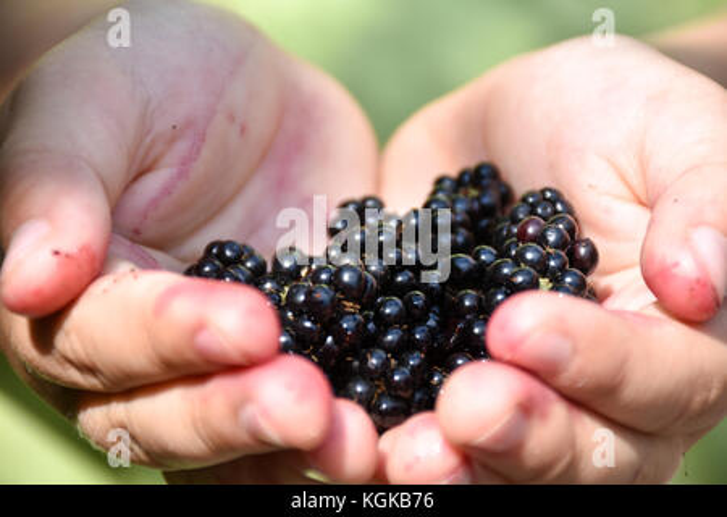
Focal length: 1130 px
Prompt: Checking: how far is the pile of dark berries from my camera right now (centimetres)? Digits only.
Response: 22.3

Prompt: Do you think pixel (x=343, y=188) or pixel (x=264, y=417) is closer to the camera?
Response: pixel (x=264, y=417)

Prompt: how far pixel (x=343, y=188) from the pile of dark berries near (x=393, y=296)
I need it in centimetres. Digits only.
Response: 7.9

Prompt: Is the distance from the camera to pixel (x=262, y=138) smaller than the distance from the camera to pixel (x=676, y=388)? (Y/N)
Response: N

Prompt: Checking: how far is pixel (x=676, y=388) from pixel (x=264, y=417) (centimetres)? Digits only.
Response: 7.1

